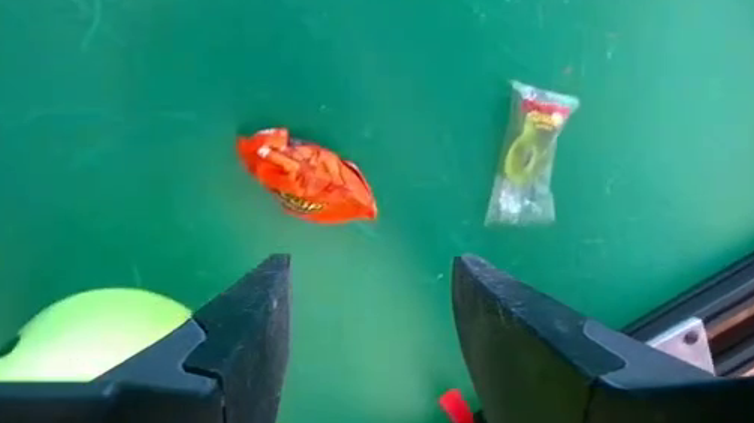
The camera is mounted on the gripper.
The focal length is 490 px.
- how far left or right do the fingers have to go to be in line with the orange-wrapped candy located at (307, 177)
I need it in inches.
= left: 1.0
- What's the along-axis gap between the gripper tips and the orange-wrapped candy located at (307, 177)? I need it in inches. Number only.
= 4.6
